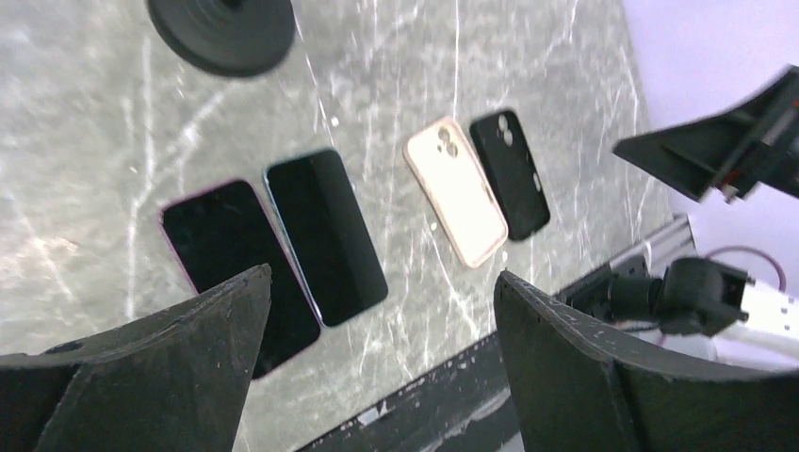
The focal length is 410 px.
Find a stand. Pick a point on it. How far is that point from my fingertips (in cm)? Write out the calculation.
Where the fingertips would meet: pixel (381, 276), depth ≈ 14.9 cm
Stand: pixel (227, 33), depth ≈ 31.0 cm
Ahead = object depth − fingertip depth = 31.0 − 14.9 = 16.1 cm
Right of the fingertips ≈ -12.5 cm
Down from the fingertips ≈ -16.8 cm
Total distance = √(ahead² + right² + down²) = √(16.1² + (-12.5)² + (-16.8)²) = 26.4 cm
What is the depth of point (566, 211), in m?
0.54
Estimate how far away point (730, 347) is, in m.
0.73
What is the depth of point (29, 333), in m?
0.25
